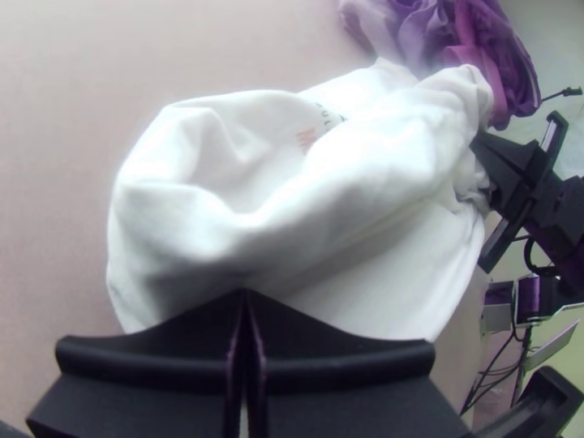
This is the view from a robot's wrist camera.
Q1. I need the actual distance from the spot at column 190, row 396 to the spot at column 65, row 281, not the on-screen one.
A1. 8.3 centimetres

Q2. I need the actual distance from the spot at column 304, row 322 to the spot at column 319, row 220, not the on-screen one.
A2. 4.8 centimetres

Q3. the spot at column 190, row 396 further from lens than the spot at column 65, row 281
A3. no

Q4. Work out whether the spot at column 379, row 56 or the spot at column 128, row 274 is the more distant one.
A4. the spot at column 379, row 56

